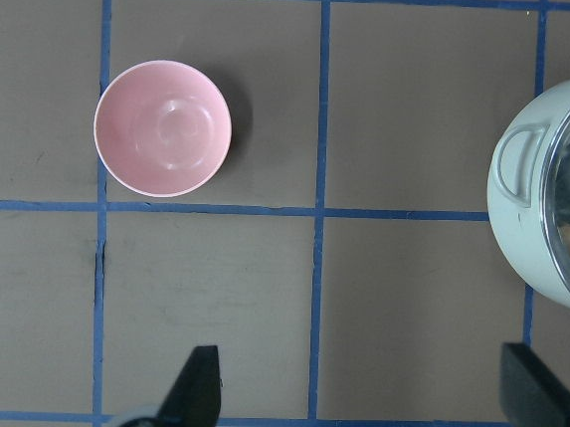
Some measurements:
<question>To pick up the pink bowl at (x=162, y=128), how wide is it across?
[A] 0.06 metres
[B] 0.13 metres
[C] 0.01 metres
[D] 0.03 metres</question>
<answer>[B] 0.13 metres</answer>
